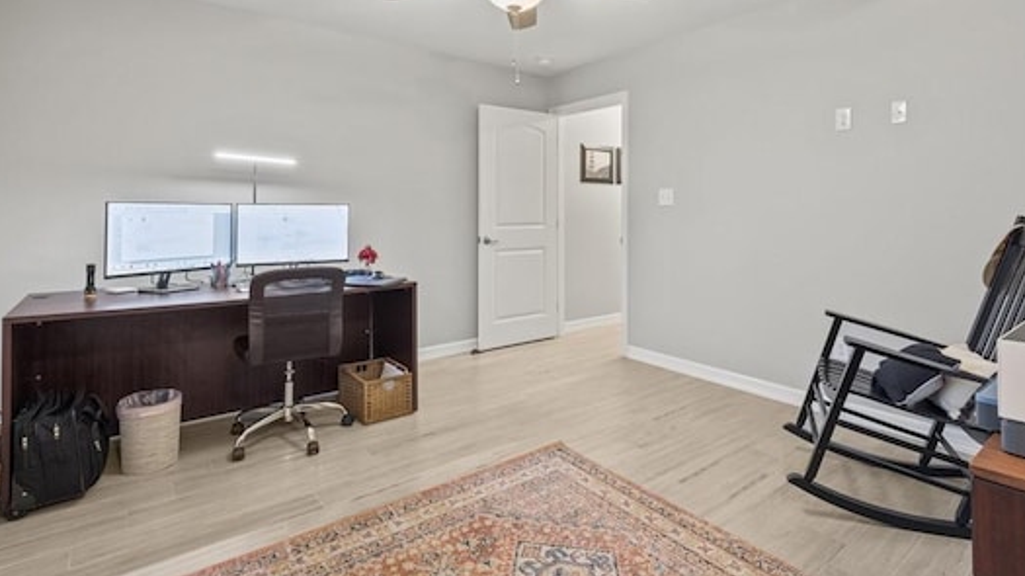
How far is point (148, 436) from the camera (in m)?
2.371
